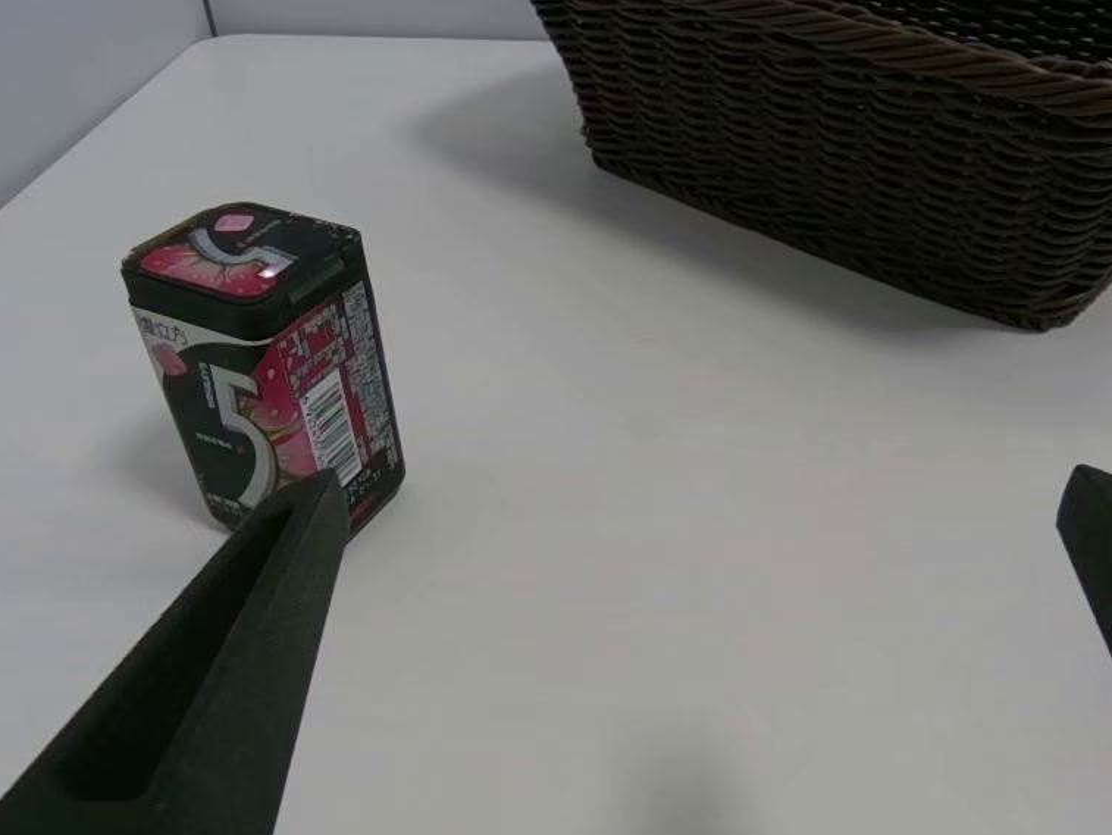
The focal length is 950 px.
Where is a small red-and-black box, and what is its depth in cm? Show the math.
Pixel: (266, 368)
Edges: (165, 397), (382, 349)
Span in pixels = √((382 - 165)² + (397 - 349)²) = 222 px
True span ≈ 5.2 cm
Distance = focal length × true span / span in pixels = 950 × 5.2 / 222 = 22.3 cm
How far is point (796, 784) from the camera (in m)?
0.208
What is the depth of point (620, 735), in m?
0.216
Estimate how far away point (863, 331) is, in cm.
34.9
